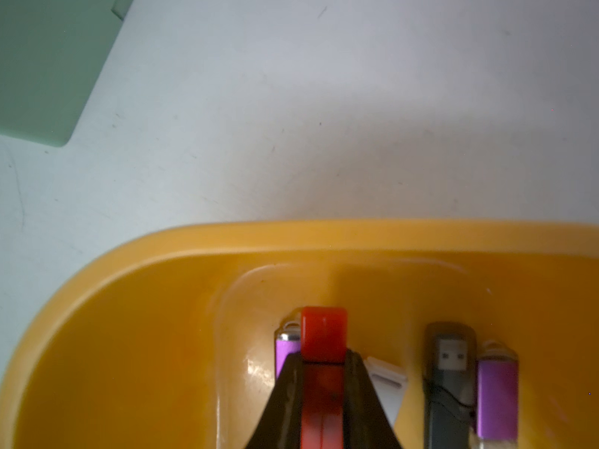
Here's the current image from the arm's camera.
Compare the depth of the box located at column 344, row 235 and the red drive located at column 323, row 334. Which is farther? The red drive
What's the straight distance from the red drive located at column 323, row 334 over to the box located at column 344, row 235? 5.0 cm
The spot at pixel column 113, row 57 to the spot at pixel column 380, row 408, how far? 16.2 cm
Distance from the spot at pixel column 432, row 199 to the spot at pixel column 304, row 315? 6.9 cm
